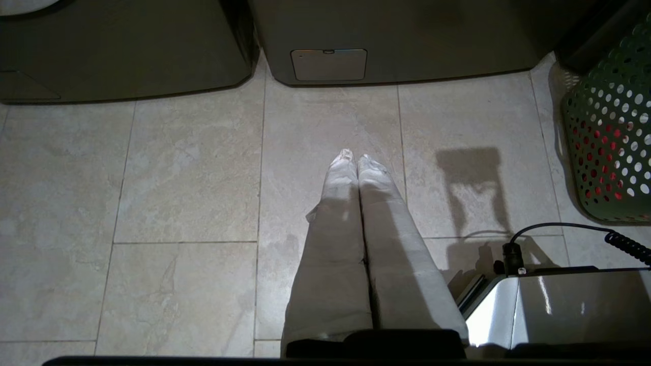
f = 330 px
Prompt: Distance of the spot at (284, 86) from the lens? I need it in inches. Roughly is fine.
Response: 34

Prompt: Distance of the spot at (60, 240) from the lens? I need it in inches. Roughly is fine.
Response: 30

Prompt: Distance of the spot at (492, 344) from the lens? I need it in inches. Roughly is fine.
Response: 18

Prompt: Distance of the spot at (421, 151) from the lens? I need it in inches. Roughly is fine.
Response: 31

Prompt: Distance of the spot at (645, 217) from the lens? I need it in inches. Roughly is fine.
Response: 24

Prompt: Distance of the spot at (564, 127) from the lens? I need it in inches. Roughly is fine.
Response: 31

